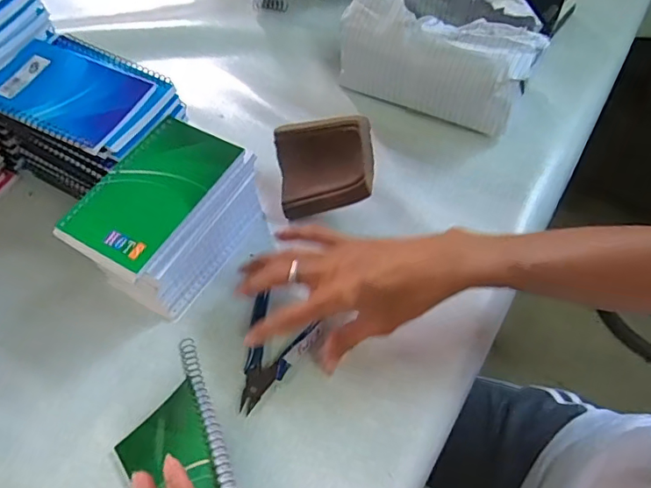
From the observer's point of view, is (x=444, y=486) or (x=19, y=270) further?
(x=444, y=486)

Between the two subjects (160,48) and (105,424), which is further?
(160,48)

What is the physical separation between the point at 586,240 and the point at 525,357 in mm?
906

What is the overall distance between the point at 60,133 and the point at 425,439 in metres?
0.366

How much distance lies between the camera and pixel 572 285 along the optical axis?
1.253ft

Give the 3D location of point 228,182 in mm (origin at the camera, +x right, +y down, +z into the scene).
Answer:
(-77, -48, 404)

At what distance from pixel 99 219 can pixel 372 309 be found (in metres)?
0.209

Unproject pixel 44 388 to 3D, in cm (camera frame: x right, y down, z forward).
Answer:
(-22.2, 11.4, 40.2)

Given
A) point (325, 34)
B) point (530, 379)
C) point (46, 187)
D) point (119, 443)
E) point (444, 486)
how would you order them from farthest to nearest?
point (530, 379) > point (325, 34) > point (444, 486) > point (46, 187) > point (119, 443)

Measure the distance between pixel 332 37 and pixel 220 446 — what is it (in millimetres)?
483

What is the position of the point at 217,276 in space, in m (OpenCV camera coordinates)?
(-0.097, 0.029, 0.458)

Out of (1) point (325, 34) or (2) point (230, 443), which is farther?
(1) point (325, 34)

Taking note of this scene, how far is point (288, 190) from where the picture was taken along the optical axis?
1.582 ft

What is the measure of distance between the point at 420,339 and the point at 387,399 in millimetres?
55

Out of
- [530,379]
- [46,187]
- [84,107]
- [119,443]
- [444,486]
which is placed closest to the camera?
[119,443]

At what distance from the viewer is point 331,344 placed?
0.389m

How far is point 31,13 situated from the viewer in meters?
0.444

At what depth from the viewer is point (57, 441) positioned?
0.379m

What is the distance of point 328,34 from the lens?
0.621m

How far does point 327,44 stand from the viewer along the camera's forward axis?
62.0 cm

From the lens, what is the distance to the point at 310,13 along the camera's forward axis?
2.140ft

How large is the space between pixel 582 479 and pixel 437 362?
6.23 inches

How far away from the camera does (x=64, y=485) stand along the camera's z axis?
1.190ft
